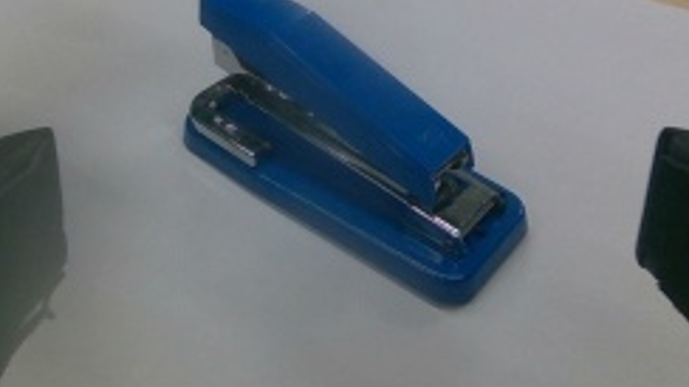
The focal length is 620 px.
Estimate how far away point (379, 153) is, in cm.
19.5
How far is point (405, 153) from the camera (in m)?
0.19
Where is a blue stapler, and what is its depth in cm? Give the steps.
Location: (309, 125)
Edge pixels: (216, 58), (512, 251)
Apparent size = √((512 - 216)² + (251 - 58)²) = 353 px
True size ≈ 13.0 cm
Distance from the camera = focal length · true size / apparent size = 620 · 13.0 / 353 = 22.8 cm
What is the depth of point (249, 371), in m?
0.17
